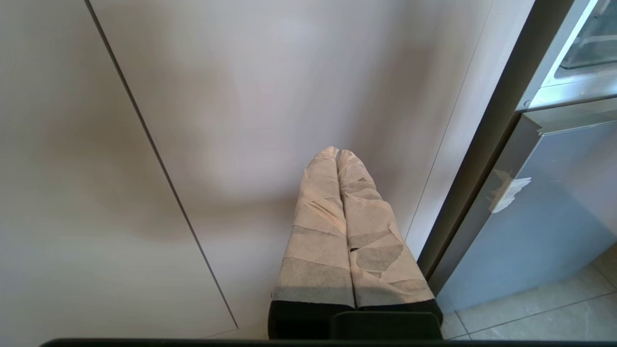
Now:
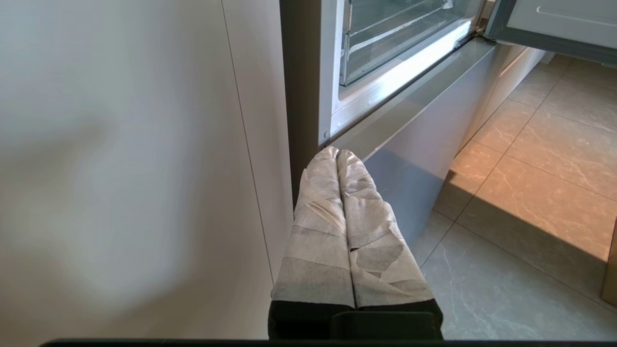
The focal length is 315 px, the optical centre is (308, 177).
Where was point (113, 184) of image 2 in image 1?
[282, 92]
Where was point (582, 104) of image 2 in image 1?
out of view
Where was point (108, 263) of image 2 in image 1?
[257, 156]
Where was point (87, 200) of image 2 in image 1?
[264, 100]
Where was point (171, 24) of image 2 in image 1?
out of view
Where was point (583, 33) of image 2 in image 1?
out of view
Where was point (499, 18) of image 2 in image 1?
out of view
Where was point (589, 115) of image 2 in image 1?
out of view
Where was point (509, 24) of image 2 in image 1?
out of view
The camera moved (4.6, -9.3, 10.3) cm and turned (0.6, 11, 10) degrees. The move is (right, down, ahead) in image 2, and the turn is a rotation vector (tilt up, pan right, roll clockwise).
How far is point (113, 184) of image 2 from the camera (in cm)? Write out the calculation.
Match in image 1: (282, 92)
Lens distortion: small
Without the rotation = (282, 92) rotated by (-0.6, -11, -10) degrees = (205, 104)
Shift in x = 205 - 113 = 92 px
Pixels from centre = 205 - 308 = -103 px
Depth = (focal length * move right - pixels from centre * move ahead) / shift = (315 * 4.6 - (-103) * 10.3) / 92 = (1449 - (-1060.9)) / 92 = 2509.9 / 92 = 27.3 cm
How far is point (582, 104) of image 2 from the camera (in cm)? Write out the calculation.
Match in image 1: out of view, so can't triangulate
Estimated depth: about 187.0 cm
